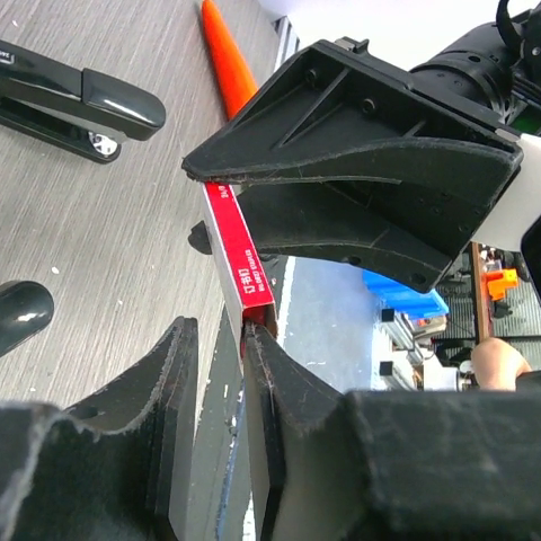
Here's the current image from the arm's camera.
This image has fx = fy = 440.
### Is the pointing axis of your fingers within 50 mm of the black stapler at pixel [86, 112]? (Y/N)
N

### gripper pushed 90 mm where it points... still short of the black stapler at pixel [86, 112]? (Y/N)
Y

